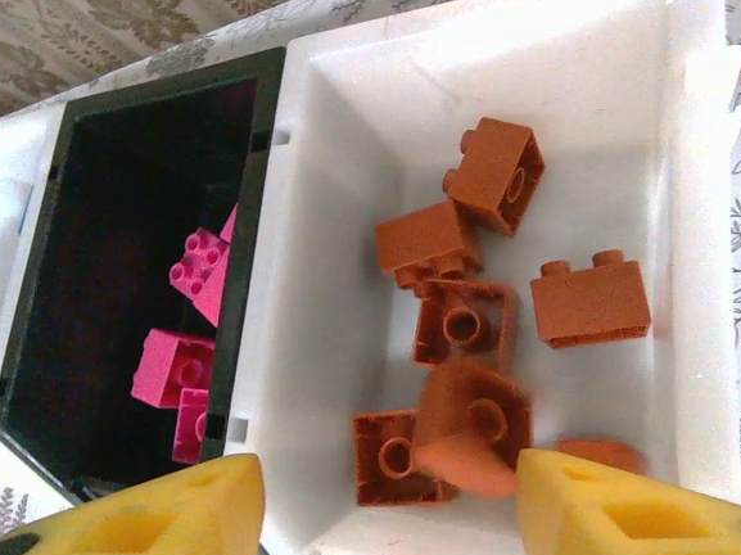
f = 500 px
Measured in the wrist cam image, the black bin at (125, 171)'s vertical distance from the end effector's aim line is 2.2 centimeters up.
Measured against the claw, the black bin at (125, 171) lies left.
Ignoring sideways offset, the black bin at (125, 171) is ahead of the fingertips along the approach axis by 16.4 centimeters.
